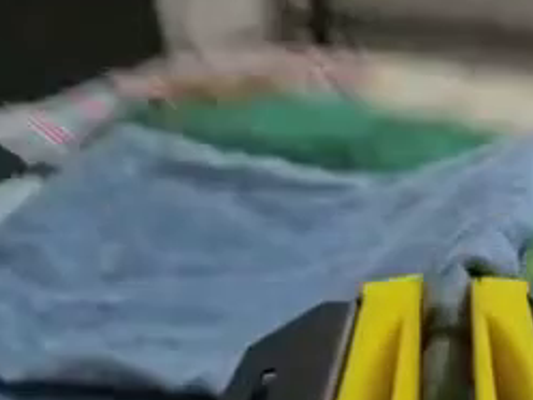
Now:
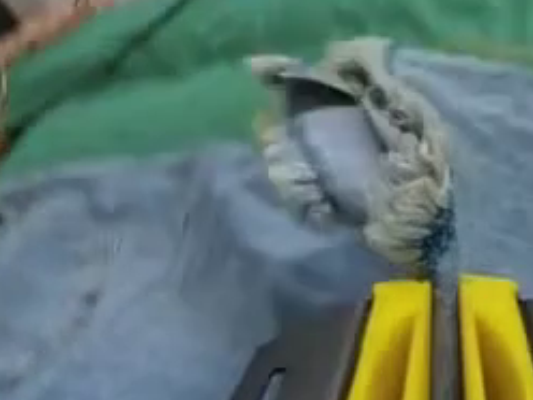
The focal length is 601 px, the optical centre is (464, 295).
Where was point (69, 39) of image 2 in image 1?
[251, 108]
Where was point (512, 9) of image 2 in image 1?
out of view
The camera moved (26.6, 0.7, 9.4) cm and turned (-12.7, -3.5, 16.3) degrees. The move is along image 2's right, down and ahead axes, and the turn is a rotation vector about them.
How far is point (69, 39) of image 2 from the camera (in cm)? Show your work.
Same point in image 1: (251, 108)
Lens distortion: too large to triangulate
Depth by eye ≈ 90.1 cm
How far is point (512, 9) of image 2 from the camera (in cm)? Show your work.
Same point in image 1: out of view, so can't triangulate
Depth by eye ≈ 54.0 cm
